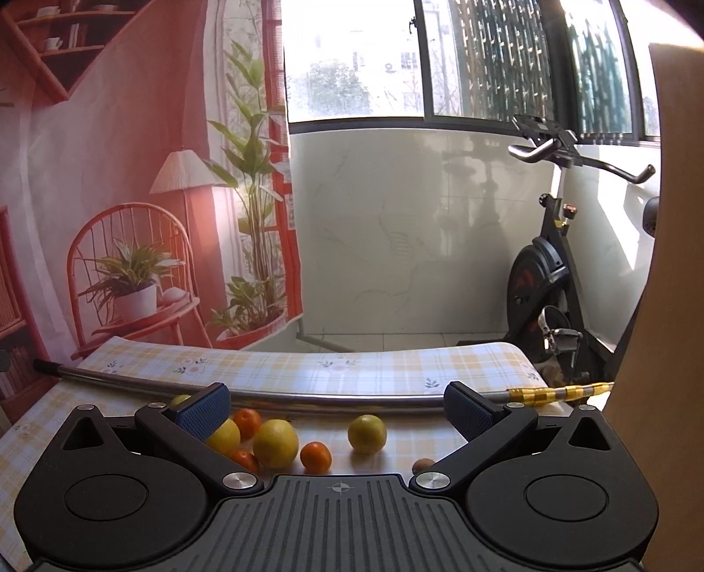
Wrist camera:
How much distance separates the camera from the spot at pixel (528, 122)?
91.0 cm
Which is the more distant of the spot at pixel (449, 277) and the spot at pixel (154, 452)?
the spot at pixel (449, 277)
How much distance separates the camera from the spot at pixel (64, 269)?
62.0 cm
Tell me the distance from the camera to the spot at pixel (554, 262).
93.0 cm
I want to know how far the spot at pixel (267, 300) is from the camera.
125.3 cm
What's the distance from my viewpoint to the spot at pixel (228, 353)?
62.0 cm
